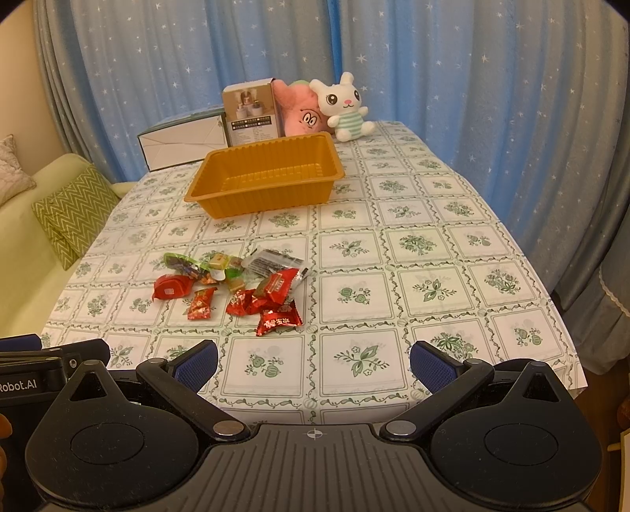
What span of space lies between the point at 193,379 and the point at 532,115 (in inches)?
46.40

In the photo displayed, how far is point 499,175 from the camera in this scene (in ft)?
2.98

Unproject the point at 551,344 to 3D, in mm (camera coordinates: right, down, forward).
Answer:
(278, 84, 256)

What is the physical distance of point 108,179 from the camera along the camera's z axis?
129.5 centimetres

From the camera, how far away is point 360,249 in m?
0.41

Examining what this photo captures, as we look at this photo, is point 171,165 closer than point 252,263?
No

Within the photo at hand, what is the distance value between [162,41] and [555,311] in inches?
55.06

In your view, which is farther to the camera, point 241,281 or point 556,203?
point 556,203

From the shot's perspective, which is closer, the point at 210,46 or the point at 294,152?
the point at 294,152

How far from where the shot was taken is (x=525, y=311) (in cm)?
29.6

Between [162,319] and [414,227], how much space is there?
0.39 meters

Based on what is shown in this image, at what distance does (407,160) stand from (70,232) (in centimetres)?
136.2

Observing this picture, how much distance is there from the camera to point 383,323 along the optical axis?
1.047ft

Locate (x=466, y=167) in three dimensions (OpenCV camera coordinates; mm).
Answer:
(553, -386, 926)

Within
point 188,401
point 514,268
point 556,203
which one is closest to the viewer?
point 188,401

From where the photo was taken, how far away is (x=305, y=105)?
0.69 metres

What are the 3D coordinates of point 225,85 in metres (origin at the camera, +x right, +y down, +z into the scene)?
(-0.347, -0.725, 0.933)

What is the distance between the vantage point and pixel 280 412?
25.6 centimetres

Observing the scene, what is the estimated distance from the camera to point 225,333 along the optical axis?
0.33m

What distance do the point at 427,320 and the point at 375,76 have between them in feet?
2.63

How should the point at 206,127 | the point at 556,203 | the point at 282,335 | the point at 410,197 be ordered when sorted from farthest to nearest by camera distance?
the point at 556,203
the point at 206,127
the point at 410,197
the point at 282,335

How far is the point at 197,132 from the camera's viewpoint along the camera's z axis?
689 millimetres

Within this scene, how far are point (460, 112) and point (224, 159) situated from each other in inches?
30.94
